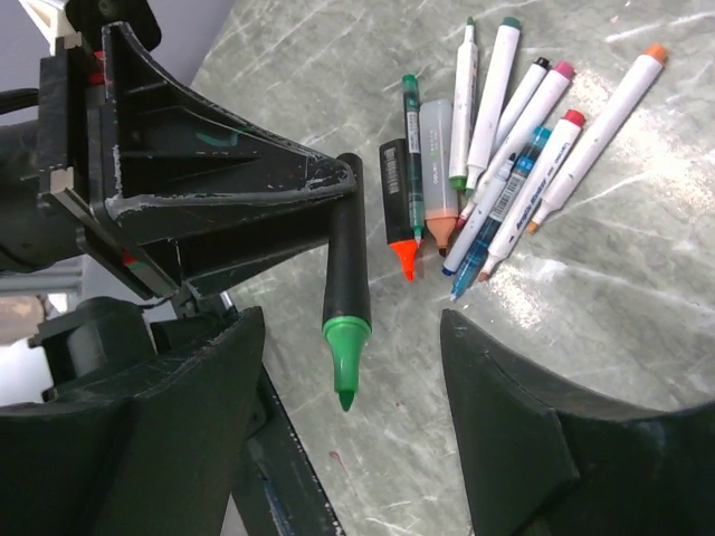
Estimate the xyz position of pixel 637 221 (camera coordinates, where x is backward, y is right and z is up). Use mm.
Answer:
(-234, 146, 24)

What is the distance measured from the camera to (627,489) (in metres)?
0.047

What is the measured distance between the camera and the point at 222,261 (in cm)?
18.5

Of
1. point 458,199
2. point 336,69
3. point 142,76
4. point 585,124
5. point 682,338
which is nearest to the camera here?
point 142,76

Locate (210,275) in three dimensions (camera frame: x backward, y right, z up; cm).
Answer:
(-18.6, -6.6, -0.4)

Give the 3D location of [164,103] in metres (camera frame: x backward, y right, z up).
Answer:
(-0.177, -0.081, 0.066)

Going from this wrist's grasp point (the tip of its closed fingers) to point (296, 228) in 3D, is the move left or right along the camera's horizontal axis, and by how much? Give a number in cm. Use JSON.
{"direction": "left", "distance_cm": 2.4}

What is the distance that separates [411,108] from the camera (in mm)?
304

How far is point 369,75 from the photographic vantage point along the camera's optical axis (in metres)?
0.338

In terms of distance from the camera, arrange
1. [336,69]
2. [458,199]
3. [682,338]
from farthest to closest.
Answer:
1. [336,69]
2. [458,199]
3. [682,338]

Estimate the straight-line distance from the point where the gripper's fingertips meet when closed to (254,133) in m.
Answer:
0.083

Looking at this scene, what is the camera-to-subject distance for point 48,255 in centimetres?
17.4

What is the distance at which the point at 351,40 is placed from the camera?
0.347 meters

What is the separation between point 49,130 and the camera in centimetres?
14.9

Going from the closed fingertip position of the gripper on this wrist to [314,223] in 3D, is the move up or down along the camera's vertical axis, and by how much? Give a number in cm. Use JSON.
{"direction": "up", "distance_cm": 3.6}

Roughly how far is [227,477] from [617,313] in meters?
0.218

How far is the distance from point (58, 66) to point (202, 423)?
0.154 meters

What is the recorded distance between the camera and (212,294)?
199mm

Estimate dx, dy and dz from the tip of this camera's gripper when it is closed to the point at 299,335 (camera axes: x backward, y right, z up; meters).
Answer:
(-0.239, -0.053, -0.043)

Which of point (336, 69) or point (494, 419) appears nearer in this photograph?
point (494, 419)

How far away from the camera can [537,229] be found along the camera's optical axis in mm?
264

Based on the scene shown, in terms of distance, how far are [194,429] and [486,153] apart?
23.0cm

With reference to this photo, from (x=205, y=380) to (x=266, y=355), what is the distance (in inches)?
13.03

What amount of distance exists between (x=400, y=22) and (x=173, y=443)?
325 millimetres

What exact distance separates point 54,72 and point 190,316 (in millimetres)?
332

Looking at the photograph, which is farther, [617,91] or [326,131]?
[326,131]

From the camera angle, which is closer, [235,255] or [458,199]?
[235,255]
